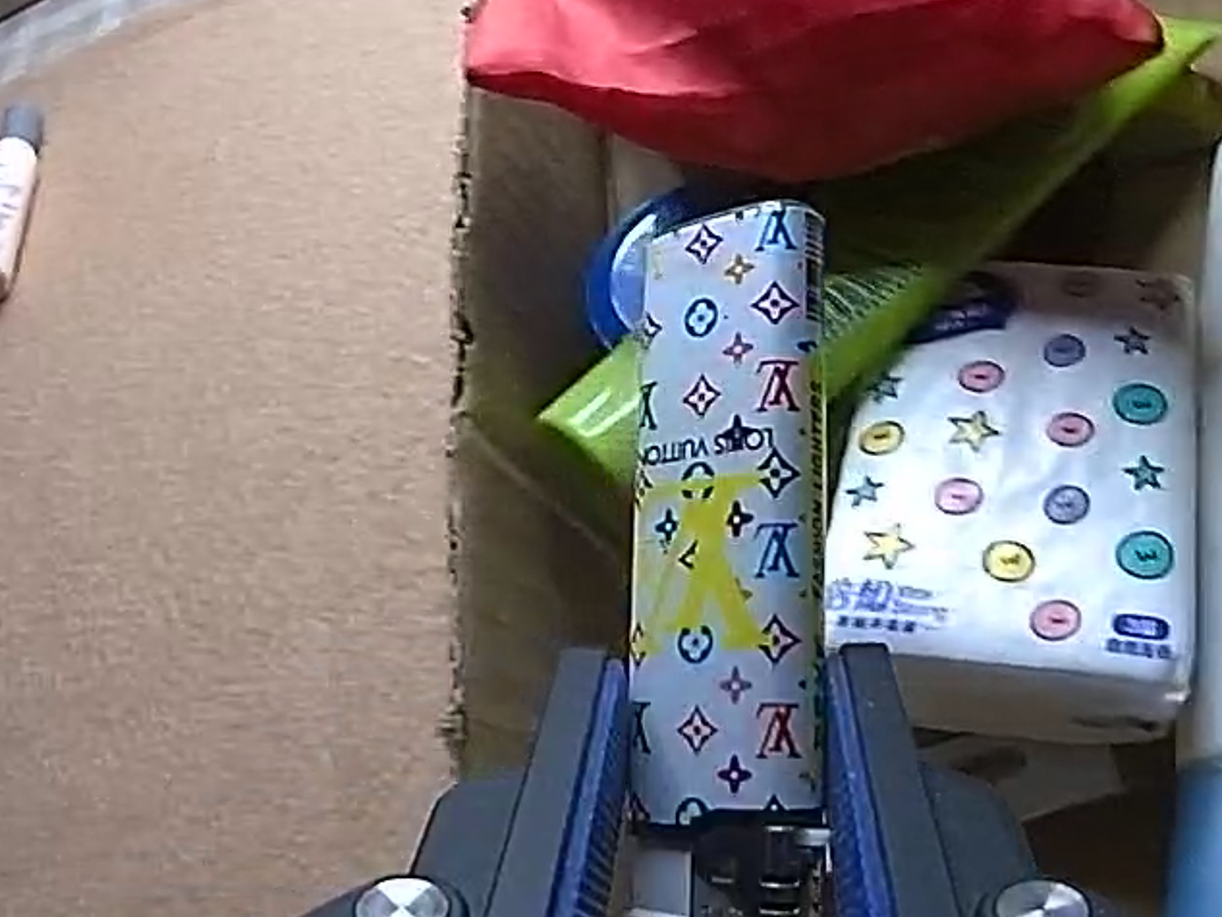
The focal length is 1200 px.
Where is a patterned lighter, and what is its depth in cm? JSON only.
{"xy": [728, 348], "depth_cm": 11.8}
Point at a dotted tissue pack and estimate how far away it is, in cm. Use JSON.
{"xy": [1018, 470], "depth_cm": 16.6}
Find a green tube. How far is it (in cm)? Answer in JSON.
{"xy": [910, 226], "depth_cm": 19.2}
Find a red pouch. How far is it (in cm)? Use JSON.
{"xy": [782, 26], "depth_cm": 17.1}
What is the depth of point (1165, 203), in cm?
22.3
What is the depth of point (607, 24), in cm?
17.9
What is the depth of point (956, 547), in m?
0.161
